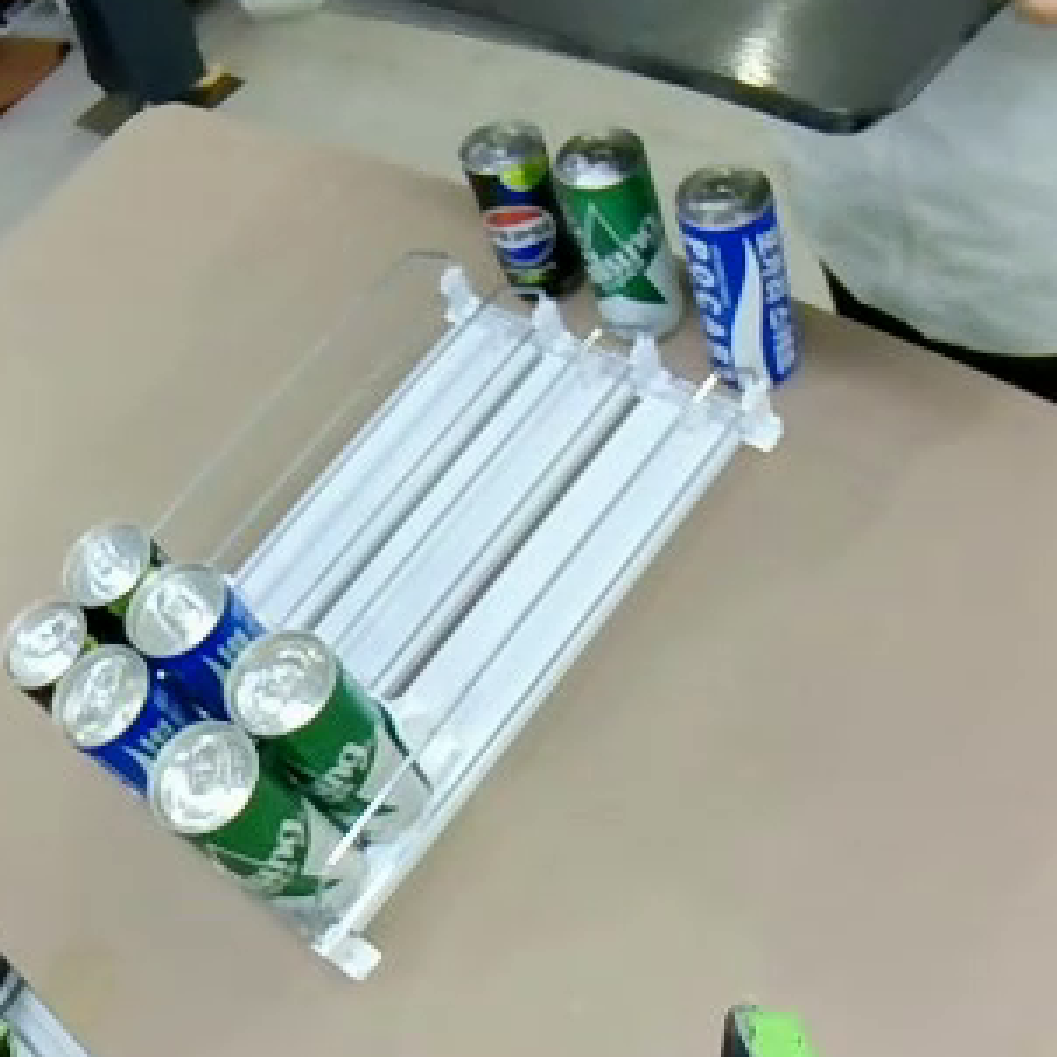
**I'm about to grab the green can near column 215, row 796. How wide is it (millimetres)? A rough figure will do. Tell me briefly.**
Somewhere near 44 mm.

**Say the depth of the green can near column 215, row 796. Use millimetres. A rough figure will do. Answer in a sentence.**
The depth is 526 mm.

